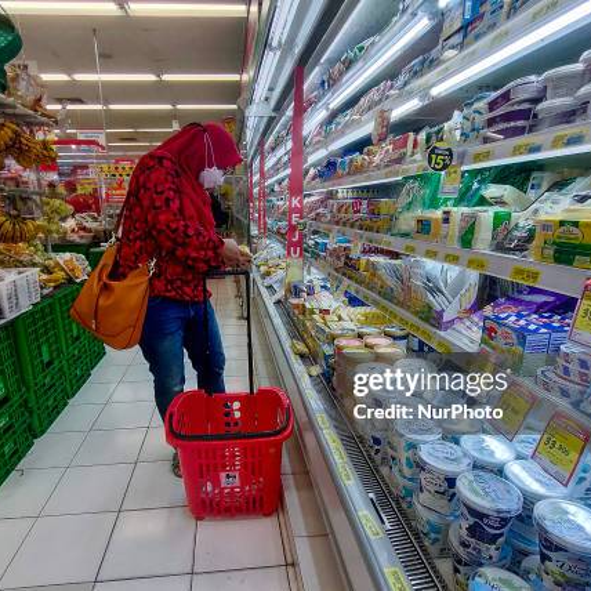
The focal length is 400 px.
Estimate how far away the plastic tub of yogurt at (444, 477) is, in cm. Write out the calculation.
Opposite edges: (443, 440), (443, 515)
Actual size ≈ 20.0 cm
Apparent size = 515 − 440 = 75 px
Depth = focal length × actual size ÷ apparent size = 400 × 20.0 ÷ 75 = 106.7 cm
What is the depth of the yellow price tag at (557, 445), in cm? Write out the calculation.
Opposite edges: (575, 420), (549, 474)
Actual size ≈ 11.4 cm
Apparent size = √((575 − 549)² + (474 − 420)²) = 60 px
Depth = focal length × actual size ÷ apparent size = 400 × 11.4 ÷ 60 = 76.0 cm
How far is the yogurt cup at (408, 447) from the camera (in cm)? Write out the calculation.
Opposite edges: (413, 419), (413, 479)
Actual size ≈ 18.8 cm
Apparent size = 479 − 419 = 60 px
Depth = focal length × actual size ÷ apparent size = 400 × 18.8 ÷ 60 = 125.3 cm
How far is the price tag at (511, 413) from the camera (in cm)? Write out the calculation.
Opposite edges: (527, 385), (499, 433)
Actual size ≈ 12.5 cm
Apparent size = √((527 − 499)² + (433 − 385)²) = 56 px
Depth = focal length × actual size ÷ apparent size = 400 × 12.5 ÷ 56 = 89.3 cm
